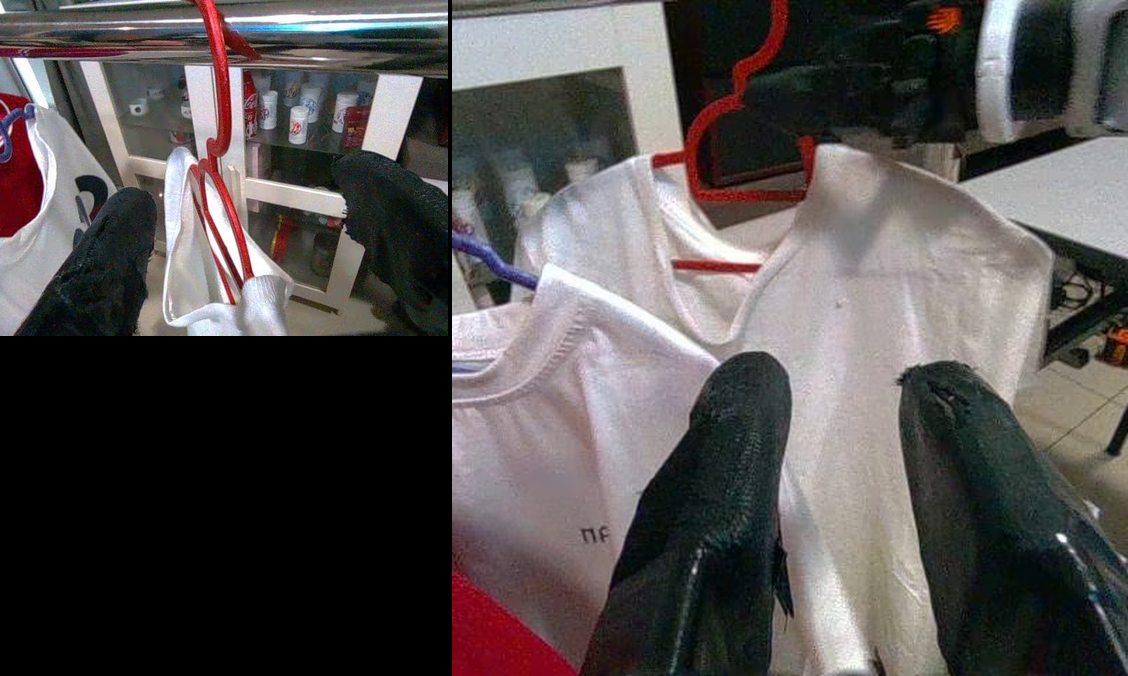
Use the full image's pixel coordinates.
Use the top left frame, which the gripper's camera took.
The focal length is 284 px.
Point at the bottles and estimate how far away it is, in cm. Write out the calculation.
Location: (302, 116)
Opposite edges: (297, 144), (299, 106)
Apparent size = √((299 − 297)² + (144 − 106)²) = 38 px
Actual size ≈ 9.3 cm
Distance = focal length × actual size ÷ apparent size = 284 × 9.3 ÷ 38 = 69.5 cm
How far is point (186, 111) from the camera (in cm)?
72.9
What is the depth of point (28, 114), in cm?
32.7
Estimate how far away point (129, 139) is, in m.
0.85
